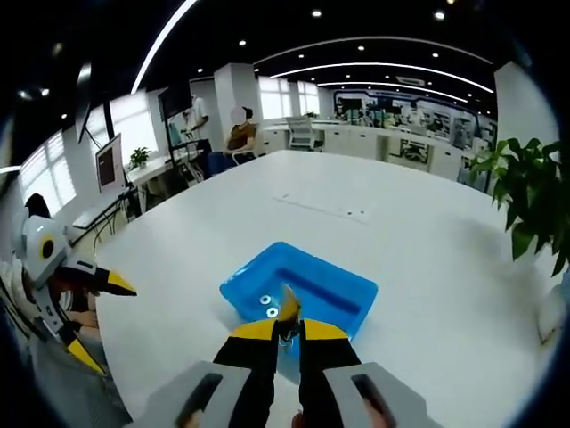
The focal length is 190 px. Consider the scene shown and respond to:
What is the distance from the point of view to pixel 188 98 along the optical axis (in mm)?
1288

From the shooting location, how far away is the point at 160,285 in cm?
29.3

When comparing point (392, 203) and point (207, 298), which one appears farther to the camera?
point (392, 203)

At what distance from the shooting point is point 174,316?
0.779 ft

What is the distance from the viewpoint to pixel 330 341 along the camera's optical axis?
7.4cm

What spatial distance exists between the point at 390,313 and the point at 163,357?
13.07 inches

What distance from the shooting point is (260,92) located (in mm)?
3904

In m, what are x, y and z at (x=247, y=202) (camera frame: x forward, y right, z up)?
(0.539, -0.118, 0.068)

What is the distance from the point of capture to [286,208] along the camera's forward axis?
1.604 feet

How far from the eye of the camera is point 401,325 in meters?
0.197

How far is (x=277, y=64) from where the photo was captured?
3.316 meters

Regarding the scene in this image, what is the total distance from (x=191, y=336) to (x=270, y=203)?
0.387 meters

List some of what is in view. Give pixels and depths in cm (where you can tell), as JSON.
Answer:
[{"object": "tweezers", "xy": [287, 308]}, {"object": "container", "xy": [329, 289], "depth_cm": 25.2}]

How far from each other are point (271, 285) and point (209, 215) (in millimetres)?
320

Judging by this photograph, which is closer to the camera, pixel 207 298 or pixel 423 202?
pixel 207 298

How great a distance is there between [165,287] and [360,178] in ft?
2.158

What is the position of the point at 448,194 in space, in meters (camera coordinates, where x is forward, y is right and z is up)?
(0.489, 0.582, 0.113)
